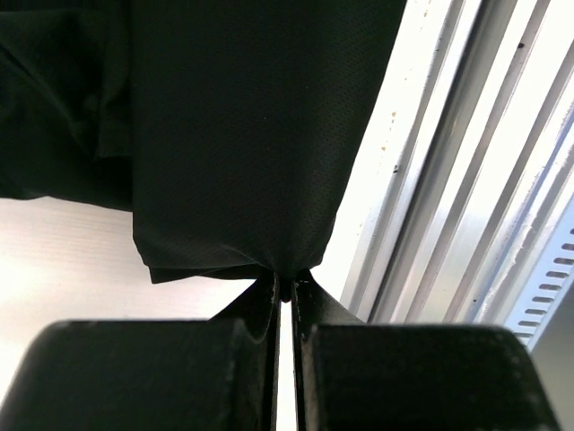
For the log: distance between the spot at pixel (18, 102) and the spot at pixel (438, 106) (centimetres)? 20.6 cm
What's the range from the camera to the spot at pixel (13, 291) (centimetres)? 18.8 cm
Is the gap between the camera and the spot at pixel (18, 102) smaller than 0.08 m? No
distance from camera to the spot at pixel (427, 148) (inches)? 8.1 in
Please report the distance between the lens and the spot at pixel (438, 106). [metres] 0.197 m
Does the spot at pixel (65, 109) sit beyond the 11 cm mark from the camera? Yes
